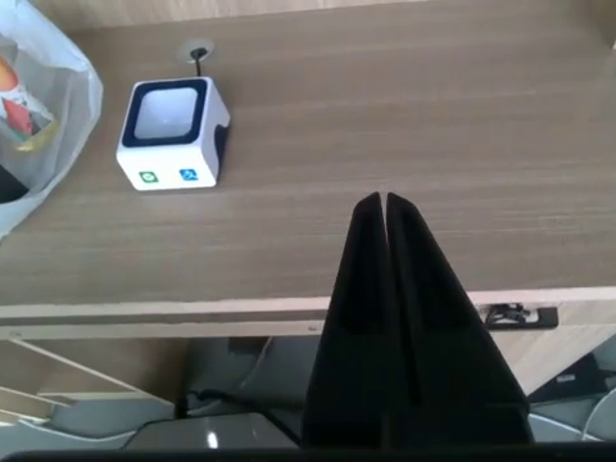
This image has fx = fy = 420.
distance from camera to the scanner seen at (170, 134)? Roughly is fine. approximately 18 in
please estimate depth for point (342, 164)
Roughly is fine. approximately 18 in
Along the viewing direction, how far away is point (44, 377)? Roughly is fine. approximately 41 in
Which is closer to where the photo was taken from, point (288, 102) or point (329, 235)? point (329, 235)
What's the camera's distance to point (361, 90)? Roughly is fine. approximately 21 in
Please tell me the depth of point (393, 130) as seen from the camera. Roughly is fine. approximately 19 in
